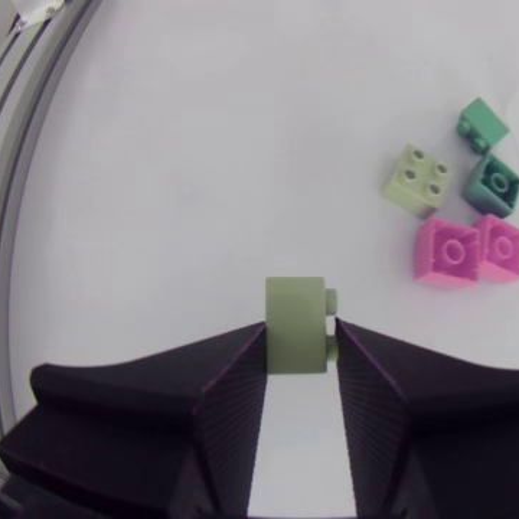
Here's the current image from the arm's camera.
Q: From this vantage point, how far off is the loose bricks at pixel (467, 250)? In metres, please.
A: 0.168 metres
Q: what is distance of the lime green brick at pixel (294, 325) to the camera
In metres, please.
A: 0.098 metres
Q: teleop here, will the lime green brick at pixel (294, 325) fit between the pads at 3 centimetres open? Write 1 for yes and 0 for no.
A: 1
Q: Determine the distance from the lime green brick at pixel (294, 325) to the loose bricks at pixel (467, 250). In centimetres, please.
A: 11.9 centimetres
